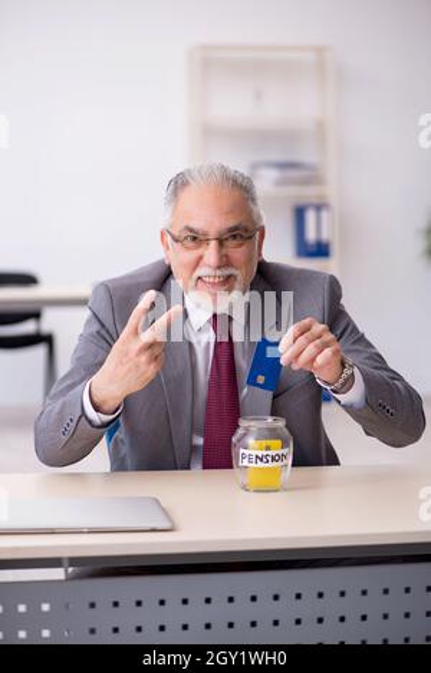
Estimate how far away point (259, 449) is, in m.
1.647
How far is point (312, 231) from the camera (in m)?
6.258
